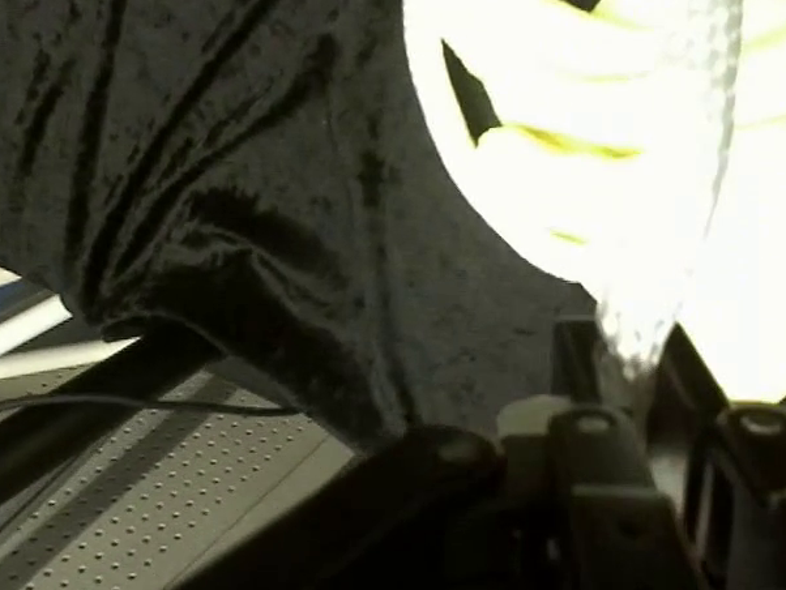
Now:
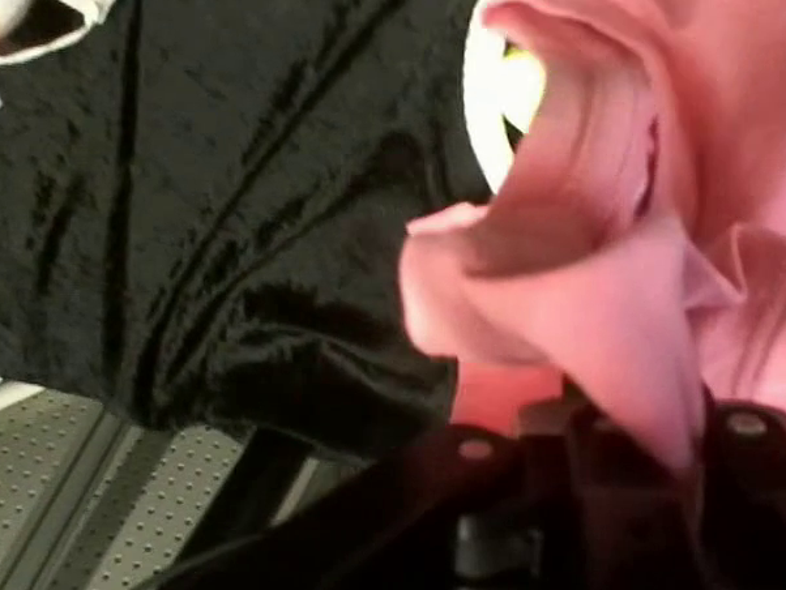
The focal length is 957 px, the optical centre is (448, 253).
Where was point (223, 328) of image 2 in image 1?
[170, 228]
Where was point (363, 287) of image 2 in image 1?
[297, 200]
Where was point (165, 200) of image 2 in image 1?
[139, 89]
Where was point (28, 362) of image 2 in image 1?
[3, 243]
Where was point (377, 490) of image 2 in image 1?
on the gripper
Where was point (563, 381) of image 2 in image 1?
moved
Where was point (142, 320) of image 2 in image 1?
[100, 209]
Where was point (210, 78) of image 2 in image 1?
out of view
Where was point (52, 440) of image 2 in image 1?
hidden
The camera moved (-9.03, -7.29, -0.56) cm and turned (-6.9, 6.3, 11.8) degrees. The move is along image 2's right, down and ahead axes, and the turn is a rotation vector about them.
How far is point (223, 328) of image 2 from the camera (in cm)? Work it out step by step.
Same point in image 1: (170, 228)
Lens distortion: small
Without the rotation = (170, 228) rotated by (6.9, -6.3, -11.8) degrees = (39, 181)
Disparity in x = 39 - 223 = -184 px
Pixels from centre = 39 - 448 = -409 px
Depth = (focal length × move right - pixels from centre × move ahead) / disparity = (957 × (-9.03) - (-409) × (-0.56)) / (-184) = (-8641.71 - 229.04) / (-184) = -8870.75 / (-184) = 48.2 cm
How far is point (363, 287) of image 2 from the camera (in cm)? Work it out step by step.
Same point in image 1: (297, 200)
Lens distortion: small
Without the rotation = (297, 200) rotated by (6.9, -6.3, -11.8) degrees = (165, 126)
Disparity in x = 165 - 363 = -198 px
Pixels from centre = 165 - 448 = -283 px
Depth = (focal length × move right - pixels from centre × move ahead) / disparity = (957 × (-9.03) - (-283) × (-0.56)) / (-198) = (-8641.71 - 158.48) / (-198) = -8800.19 / (-198) = 44.4 cm
